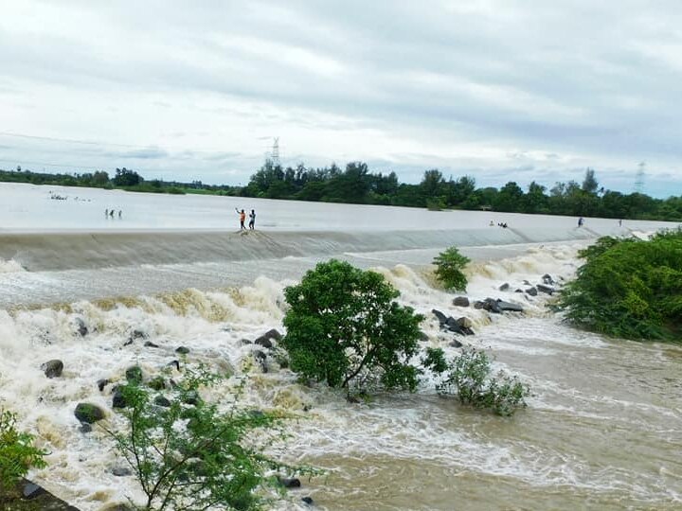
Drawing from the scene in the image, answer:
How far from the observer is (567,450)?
9008mm

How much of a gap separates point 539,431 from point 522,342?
6.61m

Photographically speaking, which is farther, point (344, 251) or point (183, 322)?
point (344, 251)

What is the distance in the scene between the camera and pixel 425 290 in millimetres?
20906

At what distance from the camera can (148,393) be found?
520 cm

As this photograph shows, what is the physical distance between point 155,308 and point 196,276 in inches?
211

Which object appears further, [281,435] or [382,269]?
[382,269]

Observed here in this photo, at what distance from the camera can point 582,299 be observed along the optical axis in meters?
18.8

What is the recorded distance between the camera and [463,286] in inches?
856

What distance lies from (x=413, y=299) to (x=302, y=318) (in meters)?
9.54

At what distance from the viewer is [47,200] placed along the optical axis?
66.5 metres

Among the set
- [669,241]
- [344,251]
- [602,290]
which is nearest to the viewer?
[602,290]

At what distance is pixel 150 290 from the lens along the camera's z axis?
51.8 feet

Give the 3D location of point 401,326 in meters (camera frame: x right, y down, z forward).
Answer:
(1.04, 1.24, 10.71)

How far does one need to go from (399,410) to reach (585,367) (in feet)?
19.2

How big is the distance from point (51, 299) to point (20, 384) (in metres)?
4.85

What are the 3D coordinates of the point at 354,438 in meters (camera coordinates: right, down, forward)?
(0.20, 2.65, 8.95)

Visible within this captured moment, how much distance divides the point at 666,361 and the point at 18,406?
46.5 ft

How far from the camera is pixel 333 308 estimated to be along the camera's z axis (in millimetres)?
10672

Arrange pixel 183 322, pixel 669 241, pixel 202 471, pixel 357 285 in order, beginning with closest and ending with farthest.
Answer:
1. pixel 202 471
2. pixel 357 285
3. pixel 183 322
4. pixel 669 241

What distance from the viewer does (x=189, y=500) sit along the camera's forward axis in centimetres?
653

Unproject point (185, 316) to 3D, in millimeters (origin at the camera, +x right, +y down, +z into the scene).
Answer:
(-3470, 1361, 13797)

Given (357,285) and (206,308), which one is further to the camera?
(206,308)
